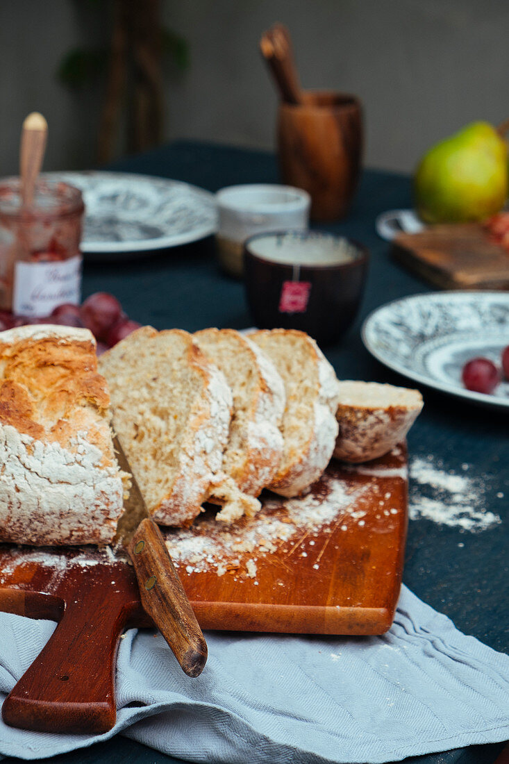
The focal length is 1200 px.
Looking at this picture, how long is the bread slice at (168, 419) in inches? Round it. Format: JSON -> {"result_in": 5}
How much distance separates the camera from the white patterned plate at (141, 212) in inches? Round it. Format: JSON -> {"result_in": 49}
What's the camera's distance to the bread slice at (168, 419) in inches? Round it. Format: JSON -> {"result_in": 30}
